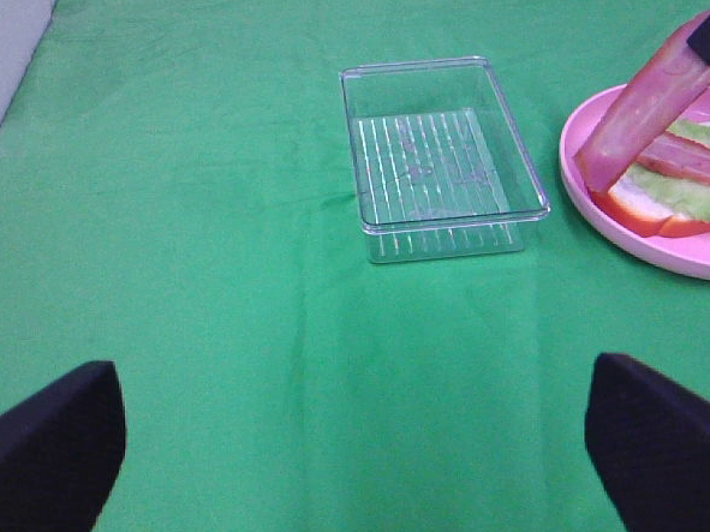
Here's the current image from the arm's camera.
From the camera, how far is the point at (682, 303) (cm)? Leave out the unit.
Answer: 42.3
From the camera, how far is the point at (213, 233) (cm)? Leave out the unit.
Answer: 46.9
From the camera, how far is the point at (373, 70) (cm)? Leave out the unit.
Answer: 52.0
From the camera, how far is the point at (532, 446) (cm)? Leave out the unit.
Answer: 36.4
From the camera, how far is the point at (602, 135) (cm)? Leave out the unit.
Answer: 41.1
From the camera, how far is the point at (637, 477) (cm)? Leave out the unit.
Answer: 10.6
